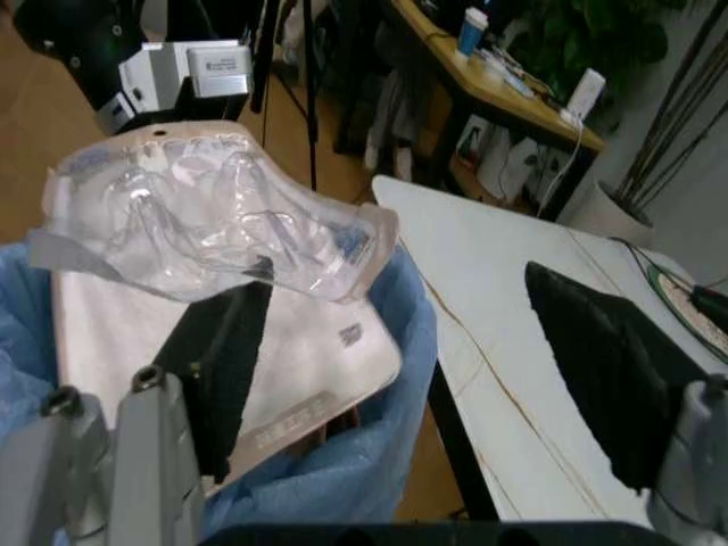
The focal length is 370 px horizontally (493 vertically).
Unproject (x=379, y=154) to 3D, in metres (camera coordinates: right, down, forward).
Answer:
(0.104, -0.532, 2.153)

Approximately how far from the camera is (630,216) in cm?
205.3

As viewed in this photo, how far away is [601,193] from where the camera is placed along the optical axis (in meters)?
2.113

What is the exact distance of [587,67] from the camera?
7.267ft

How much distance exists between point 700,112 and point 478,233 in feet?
7.978

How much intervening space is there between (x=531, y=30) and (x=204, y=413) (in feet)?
9.598

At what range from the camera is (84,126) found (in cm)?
150.6

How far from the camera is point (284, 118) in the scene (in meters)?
2.224

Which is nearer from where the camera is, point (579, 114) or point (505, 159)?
point (579, 114)

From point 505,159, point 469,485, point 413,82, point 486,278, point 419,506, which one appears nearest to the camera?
point 469,485

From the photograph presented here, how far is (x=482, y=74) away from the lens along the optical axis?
1.370 meters

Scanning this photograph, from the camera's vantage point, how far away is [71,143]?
1.418m

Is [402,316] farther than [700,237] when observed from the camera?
No

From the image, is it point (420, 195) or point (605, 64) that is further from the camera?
point (605, 64)

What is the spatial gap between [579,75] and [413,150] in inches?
43.91

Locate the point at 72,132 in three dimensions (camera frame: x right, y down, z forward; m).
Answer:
(-1.156, -0.429, 1.456)

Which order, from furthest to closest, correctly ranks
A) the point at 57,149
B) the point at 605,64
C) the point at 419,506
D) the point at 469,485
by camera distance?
the point at 605,64 → the point at 57,149 → the point at 419,506 → the point at 469,485

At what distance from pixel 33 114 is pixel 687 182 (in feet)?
10.736

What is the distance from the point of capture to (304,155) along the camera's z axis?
205.9 cm

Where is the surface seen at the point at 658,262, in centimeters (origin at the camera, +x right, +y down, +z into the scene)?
(61.6, -2.1, 76.0)

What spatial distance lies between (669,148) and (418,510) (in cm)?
221.6

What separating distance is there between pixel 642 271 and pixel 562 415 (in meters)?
0.480

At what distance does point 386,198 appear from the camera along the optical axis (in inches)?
18.33
